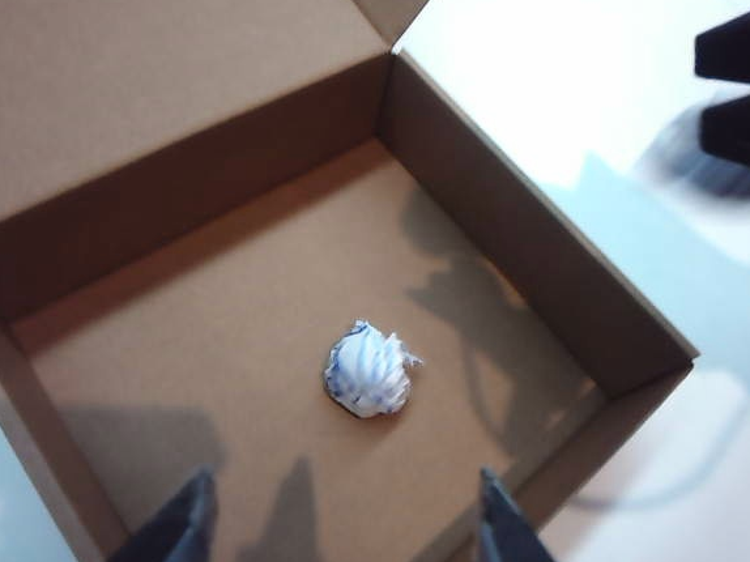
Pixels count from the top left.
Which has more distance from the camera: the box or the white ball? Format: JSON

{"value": "box"}

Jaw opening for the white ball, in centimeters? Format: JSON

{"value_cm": 3.6}

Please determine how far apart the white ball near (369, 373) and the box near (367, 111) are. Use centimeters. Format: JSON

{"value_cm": 13.6}

